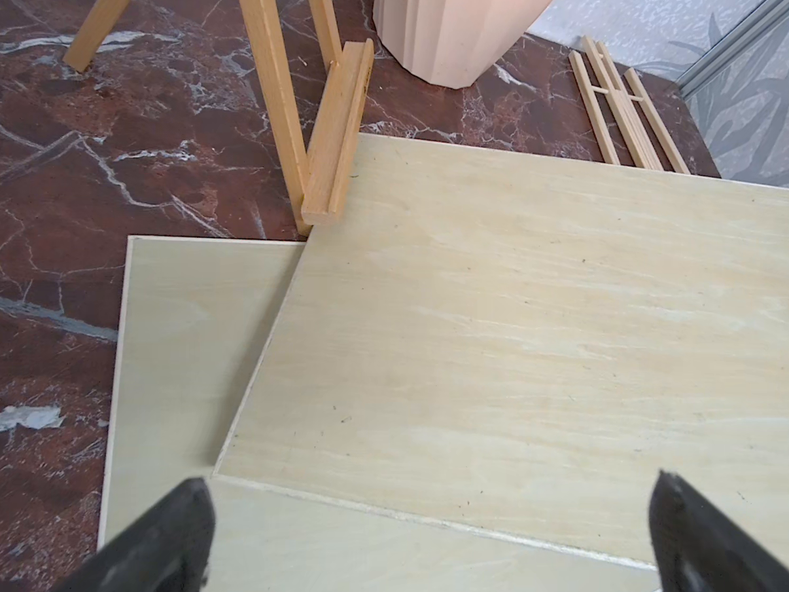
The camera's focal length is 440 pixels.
How far forward must the end effector still travel before its fingertips draw level with the wooden easel at (316, 173)? Round it.
Approximately 27 centimeters.
how far in front of the tool tip is the board at (547, 326), along the approach
Round it.
Approximately 19 centimeters.
Does the wooden easel at (316, 173) appear on the right-hand side relative to the gripper? (yes/no)
No.
so is the board at (547, 326) left of the tool tip or what
(yes/no)
No.
